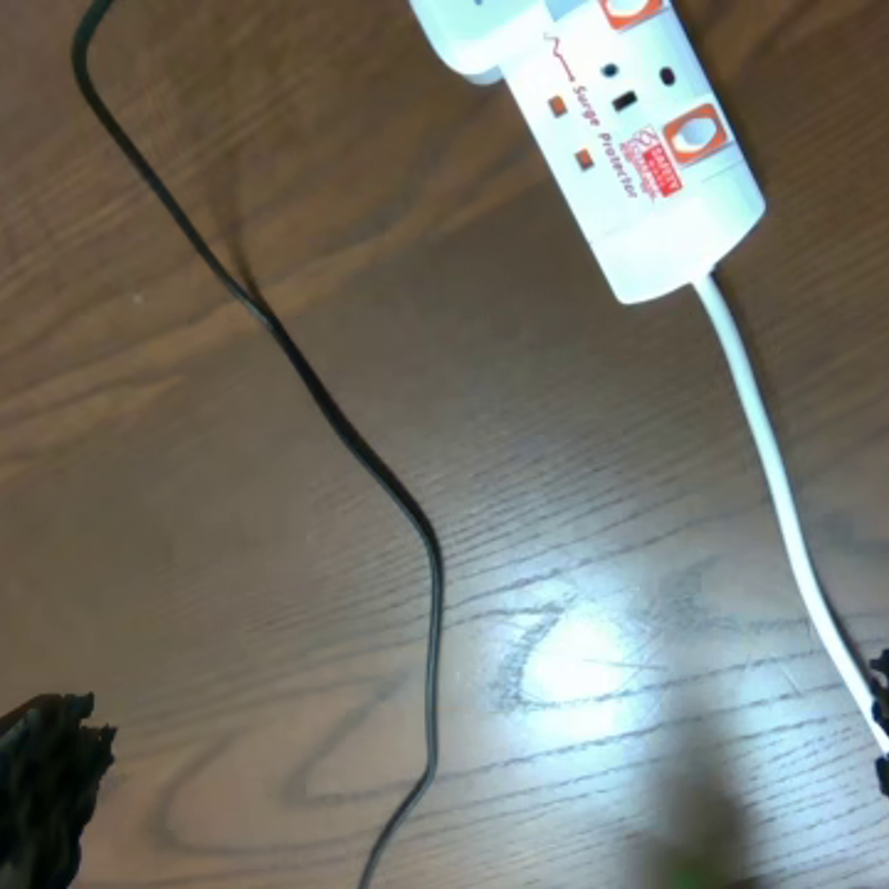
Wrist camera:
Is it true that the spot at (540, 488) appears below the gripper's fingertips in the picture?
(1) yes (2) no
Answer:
2
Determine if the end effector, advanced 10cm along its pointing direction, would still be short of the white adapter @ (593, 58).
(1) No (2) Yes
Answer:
2
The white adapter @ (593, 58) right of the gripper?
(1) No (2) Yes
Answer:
2
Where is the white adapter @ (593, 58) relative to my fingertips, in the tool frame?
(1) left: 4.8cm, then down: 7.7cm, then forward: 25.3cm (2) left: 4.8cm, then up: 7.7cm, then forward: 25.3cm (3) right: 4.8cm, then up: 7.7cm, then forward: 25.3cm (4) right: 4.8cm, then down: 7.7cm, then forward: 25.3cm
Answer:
3
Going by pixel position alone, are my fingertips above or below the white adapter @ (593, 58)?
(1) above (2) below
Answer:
2
